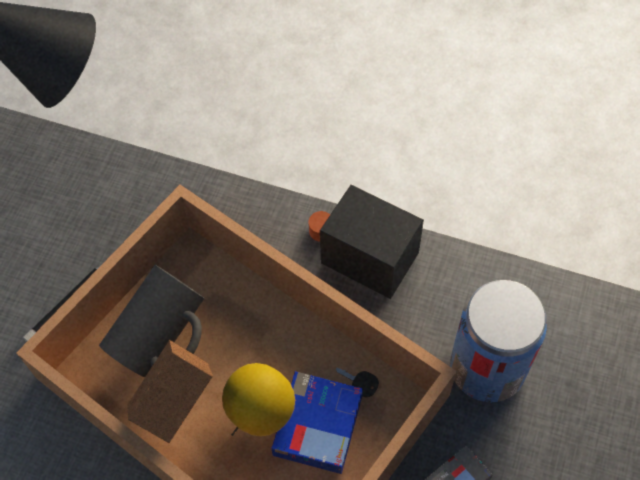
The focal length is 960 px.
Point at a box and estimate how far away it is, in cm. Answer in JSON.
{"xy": [319, 423], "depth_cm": 101.0}
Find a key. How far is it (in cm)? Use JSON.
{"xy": [362, 381], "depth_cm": 105.8}
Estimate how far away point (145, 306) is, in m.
1.01
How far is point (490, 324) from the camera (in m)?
0.94
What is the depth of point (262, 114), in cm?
208.2
